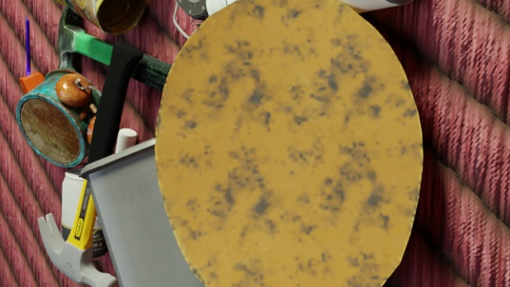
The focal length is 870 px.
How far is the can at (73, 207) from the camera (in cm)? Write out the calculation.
Endpoints: (65, 172), (96, 258)
Real span ~ 12.2 cm
Apparent span = sqrt((96 - 65)**2 + (258 - 172)**2) = 91 px
Depth = focal length * real span / apparent span = 870 * 12.2 / 91 = 116.6 cm
